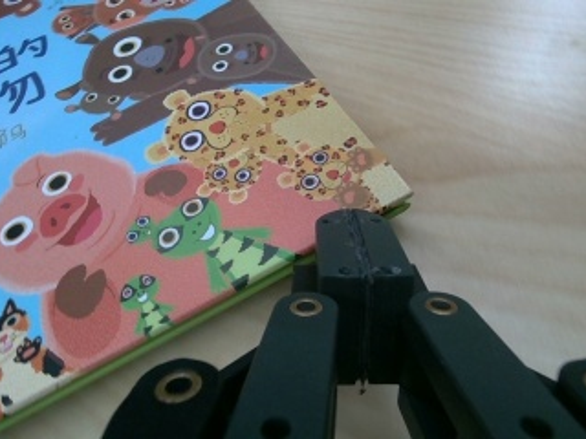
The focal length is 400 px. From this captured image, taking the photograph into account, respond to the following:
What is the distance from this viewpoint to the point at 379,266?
73 millimetres

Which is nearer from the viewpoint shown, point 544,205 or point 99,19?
point 544,205

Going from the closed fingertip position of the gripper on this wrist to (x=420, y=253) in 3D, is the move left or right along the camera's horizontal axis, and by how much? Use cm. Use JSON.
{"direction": "right", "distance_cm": 2.3}

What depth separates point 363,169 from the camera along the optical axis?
10.4 cm

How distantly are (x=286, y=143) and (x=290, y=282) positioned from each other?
39 mm

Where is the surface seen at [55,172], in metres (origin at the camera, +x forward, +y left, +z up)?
(0.126, 0.073, 0.014)

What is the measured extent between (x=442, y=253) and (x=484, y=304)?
19 millimetres

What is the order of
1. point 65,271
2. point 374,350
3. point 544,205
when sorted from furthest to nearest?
point 544,205
point 65,271
point 374,350

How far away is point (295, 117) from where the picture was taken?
0.121 m

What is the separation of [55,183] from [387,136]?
10.9 centimetres

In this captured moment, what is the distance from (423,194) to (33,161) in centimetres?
12.5

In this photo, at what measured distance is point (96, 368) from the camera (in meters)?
0.085

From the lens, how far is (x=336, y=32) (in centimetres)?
17.9

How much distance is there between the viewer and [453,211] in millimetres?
123

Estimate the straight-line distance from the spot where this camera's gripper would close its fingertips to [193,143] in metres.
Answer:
0.052

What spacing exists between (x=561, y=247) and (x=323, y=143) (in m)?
0.075

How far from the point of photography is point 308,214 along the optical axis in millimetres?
95

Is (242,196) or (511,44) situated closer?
(242,196)

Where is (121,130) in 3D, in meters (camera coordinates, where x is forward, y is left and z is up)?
(0.138, 0.058, 0.030)

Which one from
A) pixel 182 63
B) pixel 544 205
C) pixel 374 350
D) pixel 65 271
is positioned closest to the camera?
pixel 374 350

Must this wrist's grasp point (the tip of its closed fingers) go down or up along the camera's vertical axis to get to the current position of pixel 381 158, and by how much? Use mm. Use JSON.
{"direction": "up", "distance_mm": 23}

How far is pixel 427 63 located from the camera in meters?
0.159

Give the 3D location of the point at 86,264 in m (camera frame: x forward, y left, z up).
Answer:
(0.096, 0.048, -0.011)

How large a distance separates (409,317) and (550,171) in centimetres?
9.0

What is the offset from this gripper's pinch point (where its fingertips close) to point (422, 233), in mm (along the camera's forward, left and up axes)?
(9, -25, 2)

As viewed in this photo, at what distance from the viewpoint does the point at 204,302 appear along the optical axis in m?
0.088

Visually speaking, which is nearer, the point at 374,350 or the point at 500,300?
the point at 374,350
